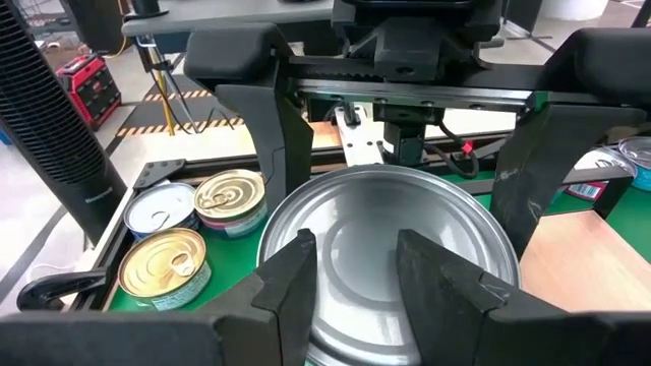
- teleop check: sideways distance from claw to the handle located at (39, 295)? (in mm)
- 258 mm left to line up with the handle located at (39, 295).
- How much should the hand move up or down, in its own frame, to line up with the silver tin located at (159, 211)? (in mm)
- In the gripper frame, the vertical correction needed to align with the silver tin located at (159, 211) is 83 mm down.
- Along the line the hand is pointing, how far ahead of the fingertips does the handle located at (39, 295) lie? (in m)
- Approx. 0.133 m.
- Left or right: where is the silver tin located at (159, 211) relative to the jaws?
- From what I can see, left.
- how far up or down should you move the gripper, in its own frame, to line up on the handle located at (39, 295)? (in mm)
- The TCP, moving up or down in the gripper frame to center on the handle located at (39, 295), needs to go 128 mm down.
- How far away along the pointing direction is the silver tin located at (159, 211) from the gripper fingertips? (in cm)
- 20.8 cm.
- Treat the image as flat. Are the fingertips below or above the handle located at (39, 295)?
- The fingertips appear above the handle located at (39, 295) in the image.
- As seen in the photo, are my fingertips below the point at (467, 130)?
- Yes.
